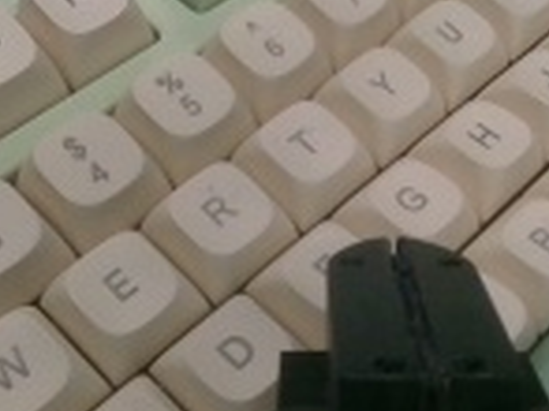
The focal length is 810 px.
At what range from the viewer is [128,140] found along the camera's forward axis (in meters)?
0.127

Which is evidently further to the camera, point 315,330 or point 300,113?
point 300,113

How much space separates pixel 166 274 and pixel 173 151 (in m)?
0.022

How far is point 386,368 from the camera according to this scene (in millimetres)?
73

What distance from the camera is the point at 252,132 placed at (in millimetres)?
137

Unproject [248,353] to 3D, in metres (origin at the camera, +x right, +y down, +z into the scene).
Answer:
(-0.003, 0.020, 0.111)

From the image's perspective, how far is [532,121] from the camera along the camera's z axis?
142 millimetres

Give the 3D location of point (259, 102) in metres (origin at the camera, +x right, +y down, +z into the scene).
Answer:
(-0.002, -0.017, 0.137)

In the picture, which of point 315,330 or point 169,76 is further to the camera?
point 169,76

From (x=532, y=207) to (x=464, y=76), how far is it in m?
0.030

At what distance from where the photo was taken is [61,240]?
0.397ft

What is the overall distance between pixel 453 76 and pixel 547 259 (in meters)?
0.040

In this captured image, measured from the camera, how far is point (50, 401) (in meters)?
0.106

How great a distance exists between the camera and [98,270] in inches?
4.60

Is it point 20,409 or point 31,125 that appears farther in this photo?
point 31,125

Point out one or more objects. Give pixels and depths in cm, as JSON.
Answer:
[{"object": "keyboard", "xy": [132, 166], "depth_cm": 12.5}]

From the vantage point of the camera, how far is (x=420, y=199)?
0.417ft

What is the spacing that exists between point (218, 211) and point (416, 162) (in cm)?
3.4
